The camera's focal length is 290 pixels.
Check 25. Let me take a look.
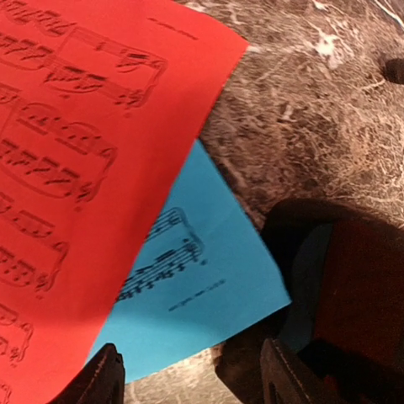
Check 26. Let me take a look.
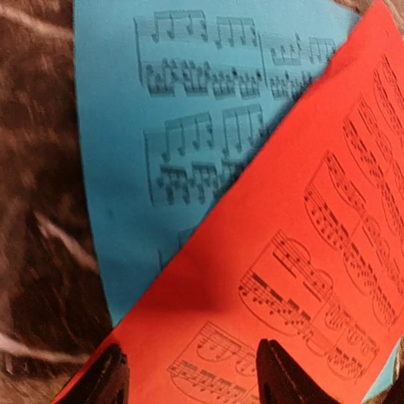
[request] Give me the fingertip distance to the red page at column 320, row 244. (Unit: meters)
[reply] Roughly 0.074 metres
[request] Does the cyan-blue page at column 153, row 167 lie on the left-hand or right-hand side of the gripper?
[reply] Left
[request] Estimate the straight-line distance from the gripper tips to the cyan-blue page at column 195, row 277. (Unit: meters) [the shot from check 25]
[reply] Roughly 0.038 metres
